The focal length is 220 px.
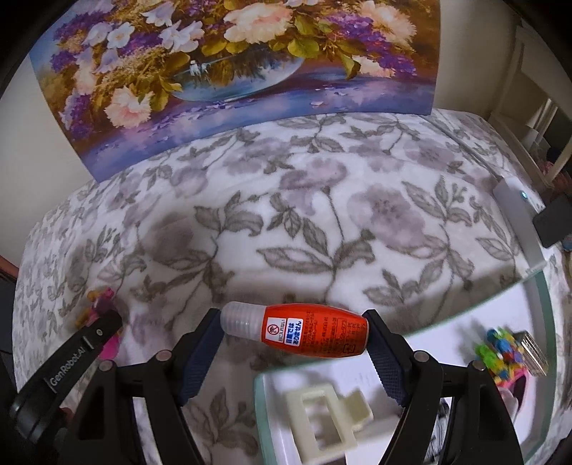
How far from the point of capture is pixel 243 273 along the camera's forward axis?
0.174 m

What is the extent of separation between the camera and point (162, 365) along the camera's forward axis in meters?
0.067

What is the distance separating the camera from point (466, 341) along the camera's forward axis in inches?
5.01

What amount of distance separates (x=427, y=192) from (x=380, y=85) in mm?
164

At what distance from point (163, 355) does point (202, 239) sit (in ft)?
0.436

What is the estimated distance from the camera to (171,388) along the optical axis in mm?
59

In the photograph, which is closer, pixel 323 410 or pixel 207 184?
pixel 323 410

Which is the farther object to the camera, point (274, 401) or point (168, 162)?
point (168, 162)

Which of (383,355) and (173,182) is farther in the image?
(173,182)

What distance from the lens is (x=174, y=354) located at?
0.243 ft

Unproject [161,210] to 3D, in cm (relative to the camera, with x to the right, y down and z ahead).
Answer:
(-14.6, -4.8, 21.6)

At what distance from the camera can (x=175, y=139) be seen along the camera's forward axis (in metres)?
0.255

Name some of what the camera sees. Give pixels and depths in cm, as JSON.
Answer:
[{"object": "white tray", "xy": [264, 404], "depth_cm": 11.7}, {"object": "orange bottle", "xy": [315, 334], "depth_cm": 9.8}]

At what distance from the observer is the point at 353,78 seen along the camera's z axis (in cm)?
20.7

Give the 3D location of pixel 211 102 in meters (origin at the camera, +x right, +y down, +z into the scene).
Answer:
(-0.101, -0.192, 0.222)

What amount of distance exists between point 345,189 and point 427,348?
156 millimetres

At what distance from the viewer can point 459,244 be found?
0.536ft

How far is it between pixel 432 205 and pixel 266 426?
0.235 m
